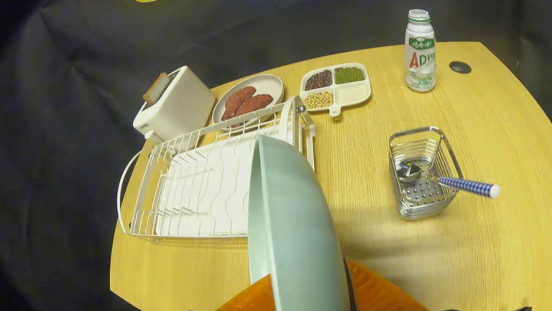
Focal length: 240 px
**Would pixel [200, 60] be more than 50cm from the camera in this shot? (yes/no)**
Yes.

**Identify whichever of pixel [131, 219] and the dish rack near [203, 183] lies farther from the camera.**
Pixel [131, 219].

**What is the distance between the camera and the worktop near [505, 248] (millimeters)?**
177mm.

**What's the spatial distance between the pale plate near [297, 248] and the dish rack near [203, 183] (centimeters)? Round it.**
44cm.

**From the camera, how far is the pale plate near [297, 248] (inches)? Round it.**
3in.

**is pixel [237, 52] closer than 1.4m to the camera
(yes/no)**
Yes.

